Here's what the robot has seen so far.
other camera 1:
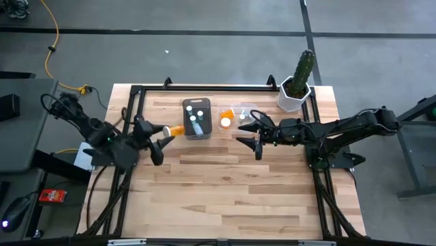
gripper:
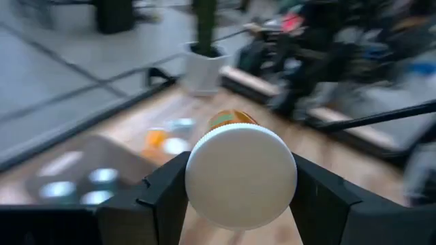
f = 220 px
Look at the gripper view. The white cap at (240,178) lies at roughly 8.6 centimetres from the camera.
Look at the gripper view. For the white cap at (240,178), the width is 4.4 centimetres.
